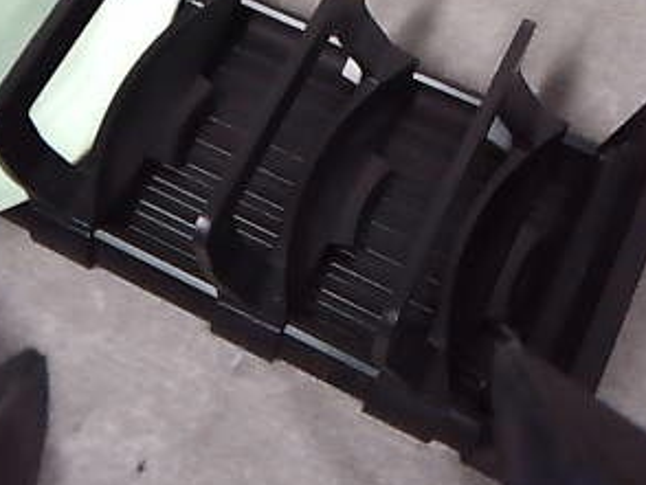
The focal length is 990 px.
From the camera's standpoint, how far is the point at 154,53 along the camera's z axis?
325 mm

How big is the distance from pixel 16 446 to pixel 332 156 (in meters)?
0.22

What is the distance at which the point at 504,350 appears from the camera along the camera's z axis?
0.13 m

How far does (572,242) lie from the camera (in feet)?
1.00

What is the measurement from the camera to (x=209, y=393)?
32.6 centimetres

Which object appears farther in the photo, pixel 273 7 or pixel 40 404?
pixel 273 7

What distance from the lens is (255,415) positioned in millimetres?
325

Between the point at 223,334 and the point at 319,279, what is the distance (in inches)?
1.42

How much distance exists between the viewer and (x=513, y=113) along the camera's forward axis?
12.53 inches

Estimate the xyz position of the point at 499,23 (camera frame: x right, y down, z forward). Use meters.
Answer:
(0.068, -0.084, 0.376)

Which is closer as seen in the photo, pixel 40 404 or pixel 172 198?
pixel 40 404

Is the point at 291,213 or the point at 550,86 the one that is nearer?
the point at 291,213

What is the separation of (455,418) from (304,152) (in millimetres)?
102

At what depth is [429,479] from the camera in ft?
1.05

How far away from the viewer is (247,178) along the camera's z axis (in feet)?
0.92

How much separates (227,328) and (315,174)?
5.7cm

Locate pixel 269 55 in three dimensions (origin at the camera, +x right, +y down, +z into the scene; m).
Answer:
(-0.020, -0.068, 0.358)

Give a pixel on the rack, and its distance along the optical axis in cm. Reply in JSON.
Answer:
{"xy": [359, 213], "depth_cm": 33.1}
